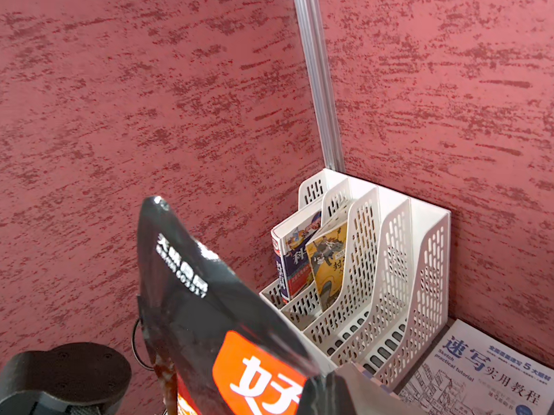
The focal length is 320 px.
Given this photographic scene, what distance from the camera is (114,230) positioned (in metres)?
0.548

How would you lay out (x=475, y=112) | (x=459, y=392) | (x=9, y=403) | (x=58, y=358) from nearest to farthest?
1. (x=9, y=403)
2. (x=58, y=358)
3. (x=475, y=112)
4. (x=459, y=392)

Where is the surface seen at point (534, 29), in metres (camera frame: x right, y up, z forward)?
(0.297, 0.192, 0.331)

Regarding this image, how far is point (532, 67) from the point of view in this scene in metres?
0.347

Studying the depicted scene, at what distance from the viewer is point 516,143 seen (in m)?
0.399

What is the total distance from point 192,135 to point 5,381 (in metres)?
0.411

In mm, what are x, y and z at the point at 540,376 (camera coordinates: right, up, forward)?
(456, -273, 484)

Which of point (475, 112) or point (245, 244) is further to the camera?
point (245, 244)

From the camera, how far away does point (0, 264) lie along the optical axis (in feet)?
1.595

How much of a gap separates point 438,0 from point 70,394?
1.792ft

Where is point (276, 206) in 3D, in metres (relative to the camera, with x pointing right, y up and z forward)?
(0.004, 0.002, 0.711)

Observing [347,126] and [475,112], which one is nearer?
[475,112]

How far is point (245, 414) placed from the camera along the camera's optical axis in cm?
11.3

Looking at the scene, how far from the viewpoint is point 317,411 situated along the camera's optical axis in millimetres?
76

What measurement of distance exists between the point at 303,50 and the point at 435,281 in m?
0.488

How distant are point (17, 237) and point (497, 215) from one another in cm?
70.6

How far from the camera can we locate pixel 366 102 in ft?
1.979

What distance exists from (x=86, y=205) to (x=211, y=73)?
0.272m

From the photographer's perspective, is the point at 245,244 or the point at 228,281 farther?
the point at 245,244

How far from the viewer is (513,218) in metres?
0.448

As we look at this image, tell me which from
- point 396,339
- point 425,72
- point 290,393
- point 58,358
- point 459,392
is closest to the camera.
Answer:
point 290,393

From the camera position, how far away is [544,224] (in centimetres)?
41.1

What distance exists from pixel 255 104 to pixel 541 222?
1.672 ft
